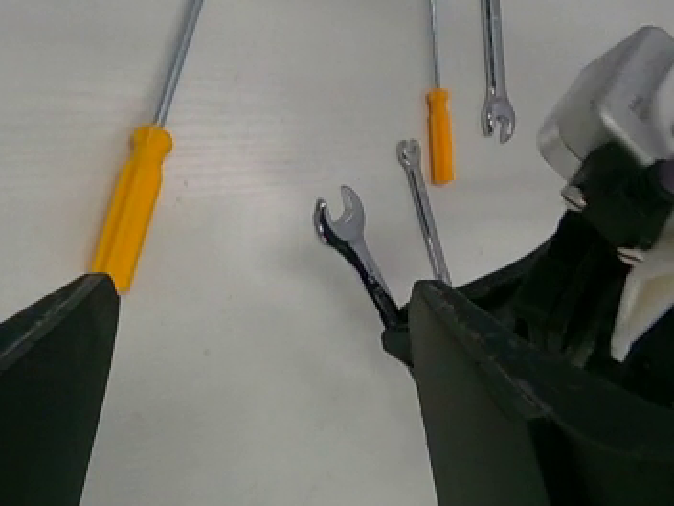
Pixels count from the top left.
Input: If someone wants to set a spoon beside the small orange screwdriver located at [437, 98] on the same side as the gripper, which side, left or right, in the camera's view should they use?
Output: left
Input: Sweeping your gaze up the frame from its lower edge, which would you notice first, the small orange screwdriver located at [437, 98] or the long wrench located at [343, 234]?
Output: the long wrench
